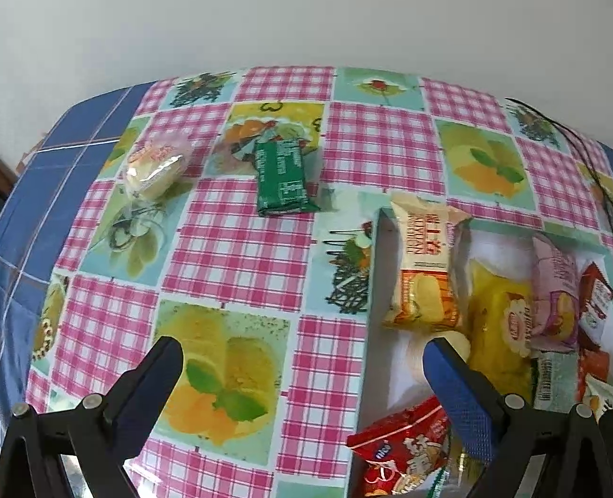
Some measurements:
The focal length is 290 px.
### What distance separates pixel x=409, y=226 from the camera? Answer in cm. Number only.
19.4

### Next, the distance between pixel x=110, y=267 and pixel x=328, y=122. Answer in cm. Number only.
27.6

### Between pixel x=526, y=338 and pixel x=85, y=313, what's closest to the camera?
pixel x=526, y=338

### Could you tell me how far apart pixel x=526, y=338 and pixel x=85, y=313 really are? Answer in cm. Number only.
37.0

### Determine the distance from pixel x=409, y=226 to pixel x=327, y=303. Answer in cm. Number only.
8.4

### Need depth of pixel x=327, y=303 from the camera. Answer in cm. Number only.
21.9

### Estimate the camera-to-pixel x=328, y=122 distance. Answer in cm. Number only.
30.1

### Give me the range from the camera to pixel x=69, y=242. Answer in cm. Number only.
26.2

